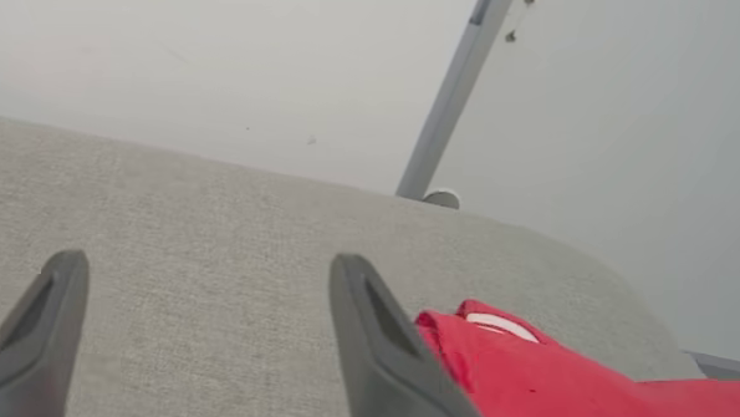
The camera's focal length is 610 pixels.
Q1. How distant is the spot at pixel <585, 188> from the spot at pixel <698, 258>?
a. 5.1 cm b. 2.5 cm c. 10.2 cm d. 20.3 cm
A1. d.

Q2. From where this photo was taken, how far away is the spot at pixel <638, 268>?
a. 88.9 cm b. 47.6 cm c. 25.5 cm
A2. a.

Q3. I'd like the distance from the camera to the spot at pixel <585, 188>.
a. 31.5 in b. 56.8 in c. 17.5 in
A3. a.

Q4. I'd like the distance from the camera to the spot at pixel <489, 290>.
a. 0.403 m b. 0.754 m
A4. a.

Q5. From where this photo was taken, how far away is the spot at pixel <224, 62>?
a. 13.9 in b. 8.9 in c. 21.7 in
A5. c.

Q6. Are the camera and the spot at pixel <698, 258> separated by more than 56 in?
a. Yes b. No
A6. b.

